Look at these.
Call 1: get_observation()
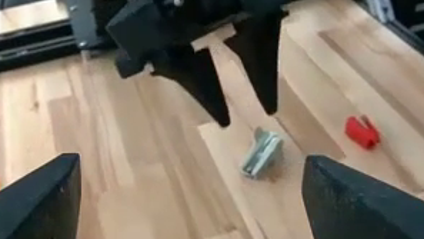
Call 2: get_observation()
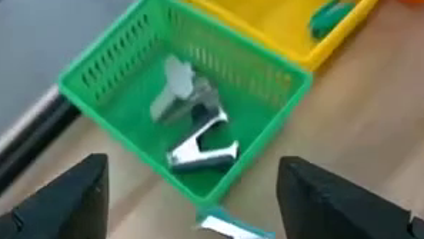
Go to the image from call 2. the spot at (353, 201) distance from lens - 0.084 meters
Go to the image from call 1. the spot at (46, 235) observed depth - 0.079 meters
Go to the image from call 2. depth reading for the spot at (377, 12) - 0.394 meters
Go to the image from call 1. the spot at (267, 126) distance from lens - 0.547 meters
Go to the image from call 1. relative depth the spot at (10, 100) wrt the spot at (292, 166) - 0.082 meters
